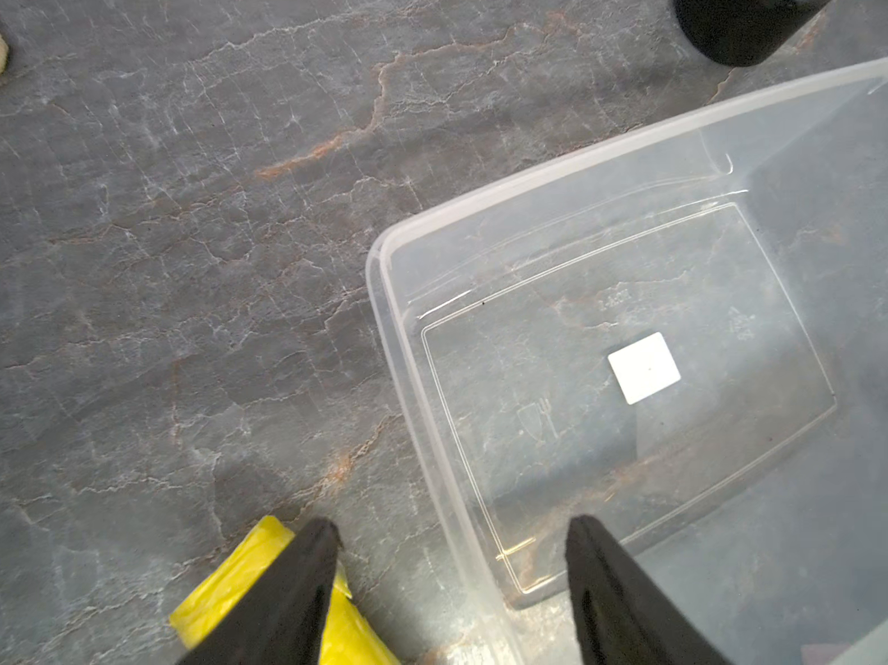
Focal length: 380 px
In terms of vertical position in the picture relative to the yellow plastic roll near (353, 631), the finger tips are further up.
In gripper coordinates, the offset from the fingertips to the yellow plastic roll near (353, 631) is 2 inches left, 4 inches down and 1 inch forward.
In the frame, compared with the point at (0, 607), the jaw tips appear higher.
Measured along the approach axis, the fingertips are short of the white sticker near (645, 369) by 5 inches.
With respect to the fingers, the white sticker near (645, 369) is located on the right.
